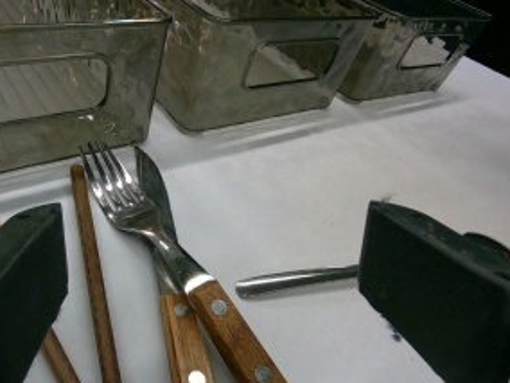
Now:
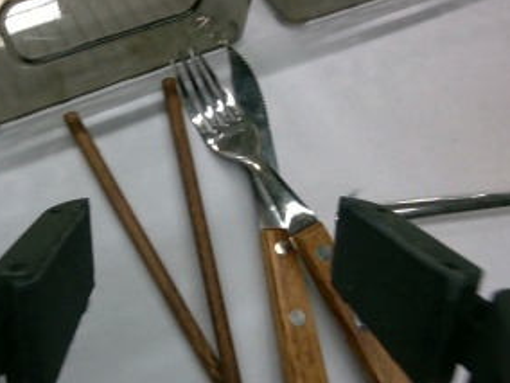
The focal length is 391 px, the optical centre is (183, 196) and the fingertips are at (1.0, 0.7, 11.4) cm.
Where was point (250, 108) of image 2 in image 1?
[153, 193]
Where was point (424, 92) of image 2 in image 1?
[304, 187]
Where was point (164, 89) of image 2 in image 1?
[71, 174]
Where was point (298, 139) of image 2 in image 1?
[198, 219]
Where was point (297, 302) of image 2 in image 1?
[196, 363]
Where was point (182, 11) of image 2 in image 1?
[88, 107]
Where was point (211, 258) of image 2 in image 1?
[108, 326]
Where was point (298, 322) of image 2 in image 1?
out of view
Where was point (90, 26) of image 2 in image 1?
out of view
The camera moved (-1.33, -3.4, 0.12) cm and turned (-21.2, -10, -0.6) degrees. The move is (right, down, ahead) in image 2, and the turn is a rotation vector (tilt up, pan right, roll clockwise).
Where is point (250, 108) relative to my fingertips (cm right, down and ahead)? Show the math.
Same point in image 1: (153, 193)
Lens distortion: small
Corrected for the turn = (153, 193) rotated by (21.2, 10, 0.6) degrees = (223, 40)
Shift in y = 40 - 108 = -68 px
Pixels from centre = 40 - 196 = -156 px
Depth = (focal length * move down - pixels from centre * move ahead) / shift = (391 * (-3.4) - (-156) * 0.12) / (-68) = (-1329.4 - (-18.72)) / (-68) = -1310.68 / (-68) = 19.3 cm
Right of the camera = (x - centre x) * depth / focal length = (250 - 183) * 19.3 / 391 = 3.3 cm
Down from the camera = (y - centre y) * depth / focal length = (108 - 196) * 19.3 / 391 = -4.3 cm
From the fingertips = (right, down, depth) - fingertips = (3.3, -4.3, 19.3) - (1.0, 0.7, 11.4) = (2.3, -5.0, 7.9) cm
If I closed now, would that point be between the fingertips? no
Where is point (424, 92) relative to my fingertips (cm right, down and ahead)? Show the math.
Same point in image 1: (304, 187)
Lens distortion: small
Corrected for the turn = (304, 187) rotated by (21.2, 10, 0.6) degrees = (400, 28)
Shift in y = 28 - 92 = -64 px
Pixels from centre = 28 - 196 = -168 px
Depth = (focal length * move down - pixels from centre * move ahead) / shift = (391 * (-3.4) - (-168) * 0.12) / (-64) = (-1329.4 - (-20.16)) / (-64) = -1309.24 / (-64) = 20.5 cm
Right of the camera ≈ 12.8 cm
Down from the camera ≈ -5.5 cm
From the fingertips = (right, down, depth) - fingertips = (12.8, -5.5, 20.5) - (1.0, 0.7, 11.4) = (11.8, -6.2, 9.1) cm
If I closed now, would that point be between the fingertips? no
